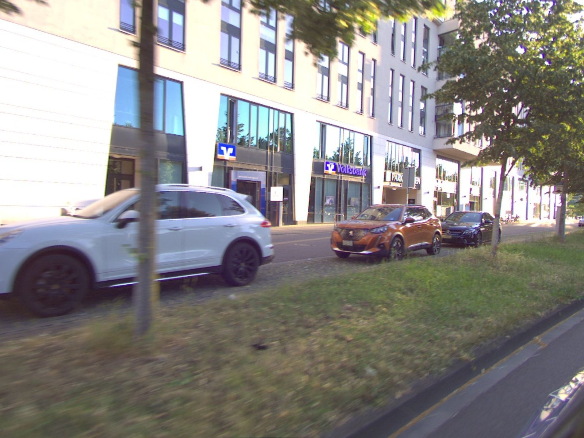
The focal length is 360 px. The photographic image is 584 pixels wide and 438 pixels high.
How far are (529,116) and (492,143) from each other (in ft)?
4.17

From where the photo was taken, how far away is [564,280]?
7136 mm

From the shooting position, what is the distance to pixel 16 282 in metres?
4.24

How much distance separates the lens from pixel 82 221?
181 inches

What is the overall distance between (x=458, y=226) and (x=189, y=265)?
11.9 metres

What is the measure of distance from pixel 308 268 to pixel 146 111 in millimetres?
5694

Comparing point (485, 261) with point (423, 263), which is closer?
point (423, 263)

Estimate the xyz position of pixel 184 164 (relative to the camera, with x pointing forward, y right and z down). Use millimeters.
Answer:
(17580, -5308, -2581)

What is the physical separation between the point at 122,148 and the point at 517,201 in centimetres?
6353

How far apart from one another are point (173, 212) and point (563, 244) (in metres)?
14.7

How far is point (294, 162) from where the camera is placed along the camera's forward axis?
23253 millimetres

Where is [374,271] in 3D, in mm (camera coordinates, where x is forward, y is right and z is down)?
(7082, 1579, 968)

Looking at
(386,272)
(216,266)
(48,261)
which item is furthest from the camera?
(386,272)

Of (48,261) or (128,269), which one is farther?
(128,269)

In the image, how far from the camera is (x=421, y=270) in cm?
731

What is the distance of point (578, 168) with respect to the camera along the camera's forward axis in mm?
17728

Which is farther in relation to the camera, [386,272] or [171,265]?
[386,272]

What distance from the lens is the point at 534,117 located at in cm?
960

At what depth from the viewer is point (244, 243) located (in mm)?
6317

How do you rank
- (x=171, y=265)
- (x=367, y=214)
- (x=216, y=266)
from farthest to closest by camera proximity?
(x=367, y=214) → (x=216, y=266) → (x=171, y=265)

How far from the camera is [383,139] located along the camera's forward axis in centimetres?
3063

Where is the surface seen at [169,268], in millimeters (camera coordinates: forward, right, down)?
(5316, -1824, 714)

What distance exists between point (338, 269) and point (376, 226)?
183 centimetres
